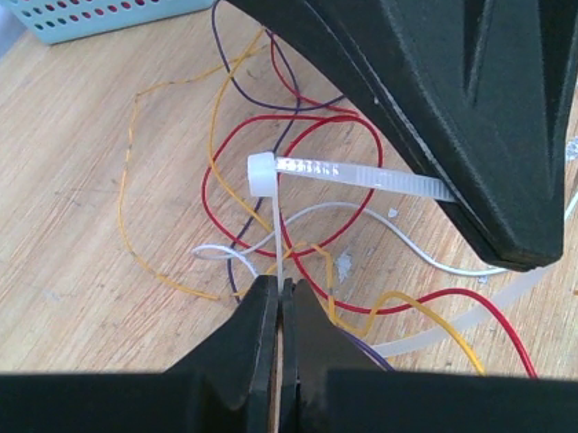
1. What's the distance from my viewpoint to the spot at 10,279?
344 mm
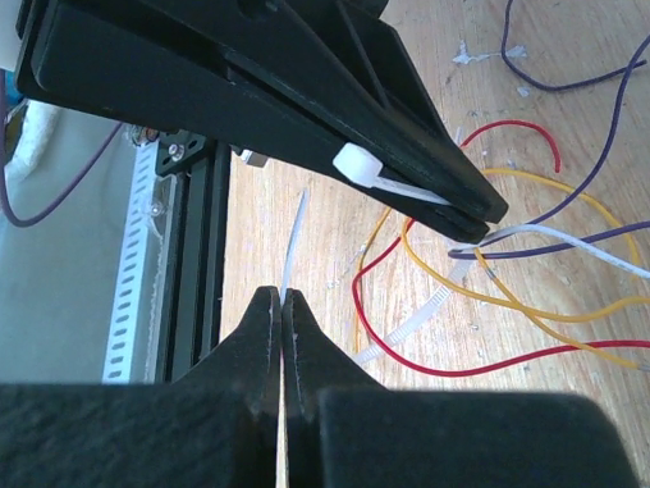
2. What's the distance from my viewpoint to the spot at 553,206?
216 mm
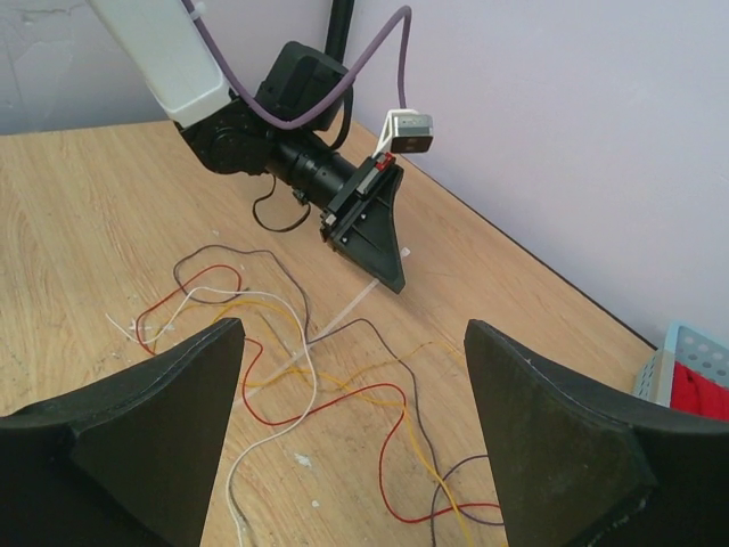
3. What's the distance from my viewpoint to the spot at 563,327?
561 mm
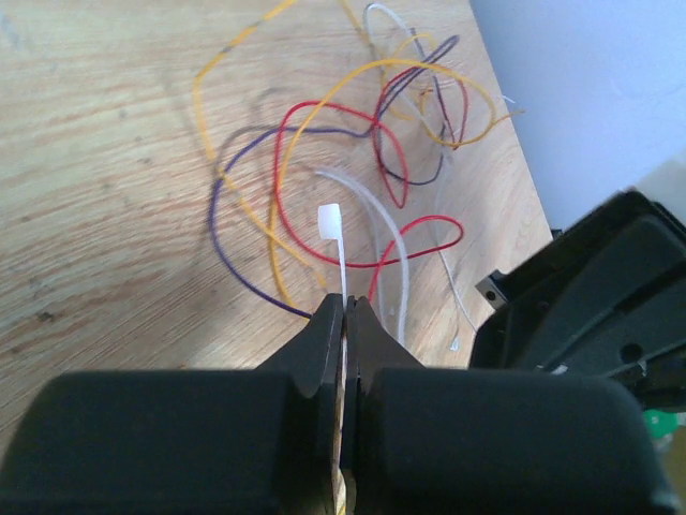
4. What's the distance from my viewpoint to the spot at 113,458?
30 mm
